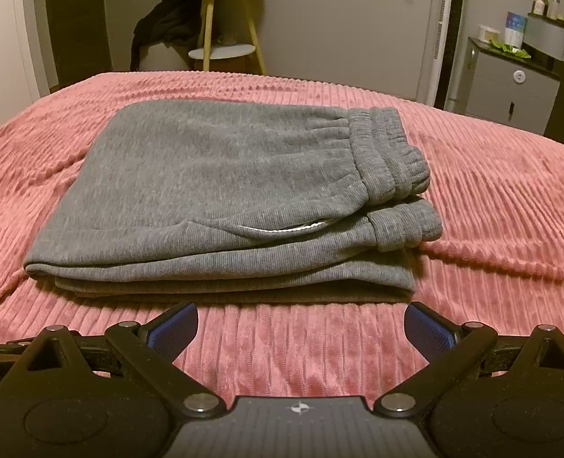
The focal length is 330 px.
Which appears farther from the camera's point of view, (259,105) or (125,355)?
(259,105)

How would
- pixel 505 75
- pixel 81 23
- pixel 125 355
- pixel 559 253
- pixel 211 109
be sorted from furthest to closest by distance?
pixel 81 23 > pixel 505 75 > pixel 211 109 > pixel 559 253 > pixel 125 355

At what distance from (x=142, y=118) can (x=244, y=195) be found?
0.561 feet

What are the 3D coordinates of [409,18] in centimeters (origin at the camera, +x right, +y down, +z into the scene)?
(65.1, -110.5, 140.1)

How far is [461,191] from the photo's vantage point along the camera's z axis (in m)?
0.317

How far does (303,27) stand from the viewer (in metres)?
1.640

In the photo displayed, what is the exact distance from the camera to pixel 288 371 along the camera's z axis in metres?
0.191

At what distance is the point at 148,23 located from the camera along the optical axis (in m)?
1.582

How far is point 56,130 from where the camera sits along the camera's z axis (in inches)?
18.55

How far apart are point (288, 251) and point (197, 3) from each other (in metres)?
1.928

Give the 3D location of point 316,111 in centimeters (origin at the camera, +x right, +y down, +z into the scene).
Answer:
(3.3, -11.4, 30.8)

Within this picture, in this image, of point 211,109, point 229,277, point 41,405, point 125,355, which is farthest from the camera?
point 211,109

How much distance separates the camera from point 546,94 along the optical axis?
0.987 metres

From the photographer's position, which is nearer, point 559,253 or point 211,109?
point 559,253

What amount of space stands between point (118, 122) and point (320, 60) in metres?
1.685

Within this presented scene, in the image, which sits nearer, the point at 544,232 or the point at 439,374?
the point at 439,374

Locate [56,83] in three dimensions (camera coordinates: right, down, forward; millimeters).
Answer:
(-1796, -1130, 2003)

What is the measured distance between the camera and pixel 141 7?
179.1 centimetres

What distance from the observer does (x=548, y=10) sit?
3.029 feet

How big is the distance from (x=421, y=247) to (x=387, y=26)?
1.696 metres

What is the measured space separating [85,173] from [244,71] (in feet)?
5.771

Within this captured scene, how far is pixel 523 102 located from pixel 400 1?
82.5 cm

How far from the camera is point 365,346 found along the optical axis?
20.4 centimetres
